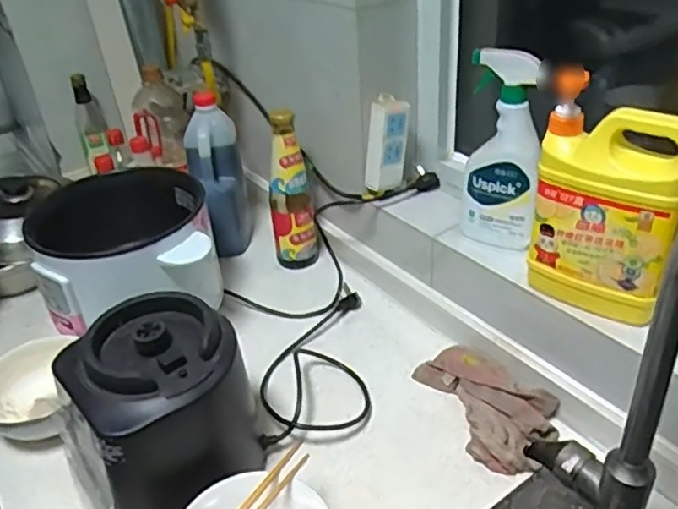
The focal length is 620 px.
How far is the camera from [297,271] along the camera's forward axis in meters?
1.004

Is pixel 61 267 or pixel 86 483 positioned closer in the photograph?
pixel 86 483

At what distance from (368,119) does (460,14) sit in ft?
0.602

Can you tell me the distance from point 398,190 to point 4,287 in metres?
0.658

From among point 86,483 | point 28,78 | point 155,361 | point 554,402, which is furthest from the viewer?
point 28,78

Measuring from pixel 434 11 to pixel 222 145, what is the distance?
0.390 metres

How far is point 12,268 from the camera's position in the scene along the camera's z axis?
0.975 meters

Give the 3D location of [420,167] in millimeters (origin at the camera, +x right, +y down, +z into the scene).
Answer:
(120, -129, 928)

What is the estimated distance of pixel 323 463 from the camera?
703mm

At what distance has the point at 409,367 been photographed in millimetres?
820

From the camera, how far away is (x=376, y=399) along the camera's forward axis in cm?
77.2

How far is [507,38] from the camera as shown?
7.356 feet

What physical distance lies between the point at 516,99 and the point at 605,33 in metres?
0.162

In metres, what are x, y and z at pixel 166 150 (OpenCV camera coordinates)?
(-0.315, -0.189, 1.128)

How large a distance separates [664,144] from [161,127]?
2.692ft

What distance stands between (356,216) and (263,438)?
385 mm

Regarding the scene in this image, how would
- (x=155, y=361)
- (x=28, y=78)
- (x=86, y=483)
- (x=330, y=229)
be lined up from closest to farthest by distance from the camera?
(x=155, y=361) → (x=86, y=483) → (x=330, y=229) → (x=28, y=78)

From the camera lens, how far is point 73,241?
0.930 m

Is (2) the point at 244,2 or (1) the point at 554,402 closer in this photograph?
(1) the point at 554,402

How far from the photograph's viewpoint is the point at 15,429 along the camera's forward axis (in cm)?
70.2

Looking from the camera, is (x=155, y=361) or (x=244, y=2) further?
(x=244, y=2)

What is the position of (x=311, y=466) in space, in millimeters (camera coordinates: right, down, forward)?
(-32, 238, 699)

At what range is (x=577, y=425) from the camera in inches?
29.11
